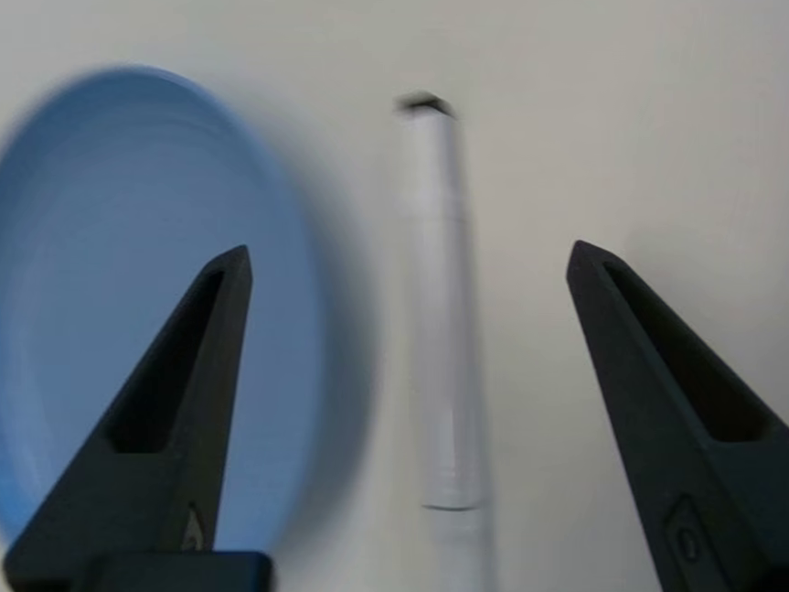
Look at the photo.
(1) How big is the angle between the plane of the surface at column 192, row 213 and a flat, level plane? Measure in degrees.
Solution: 3
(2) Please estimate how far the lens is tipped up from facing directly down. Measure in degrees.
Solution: 28
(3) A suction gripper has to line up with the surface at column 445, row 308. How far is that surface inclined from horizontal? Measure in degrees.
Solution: 2
